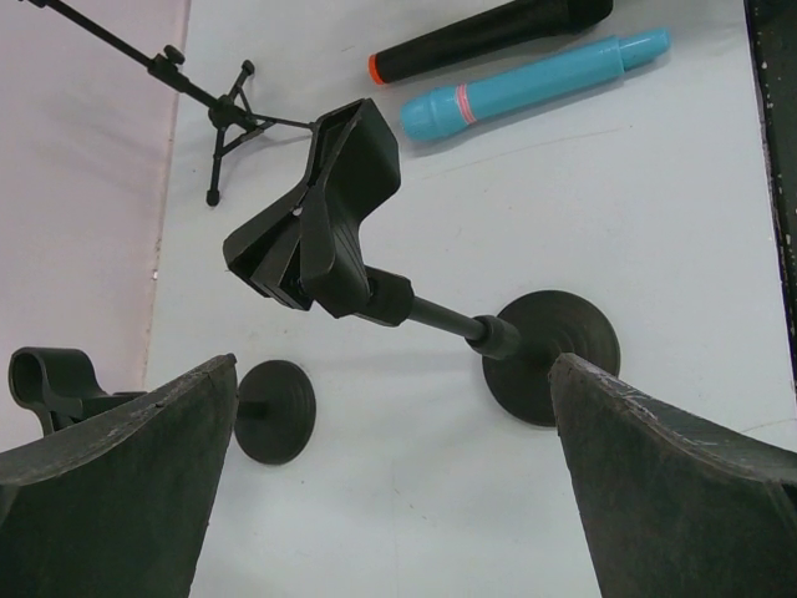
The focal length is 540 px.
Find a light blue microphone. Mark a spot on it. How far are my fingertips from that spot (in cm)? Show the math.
Where the fingertips would meet: at (392, 368), depth ≈ 14.9 cm
Light blue microphone: at (440, 112), depth ≈ 50.4 cm
Ahead = object depth − fingertip depth = 50.4 − 14.9 = 35.5 cm
Right of the fingertips ≈ 4.1 cm
Down from the fingertips ≈ -19.5 cm
Total distance = √(ahead² + right² + down²) = √(35.5² + 4.1² + (-19.5)²) = 40.7 cm
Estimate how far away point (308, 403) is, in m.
0.55
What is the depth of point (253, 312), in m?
0.63
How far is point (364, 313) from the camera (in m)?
0.21
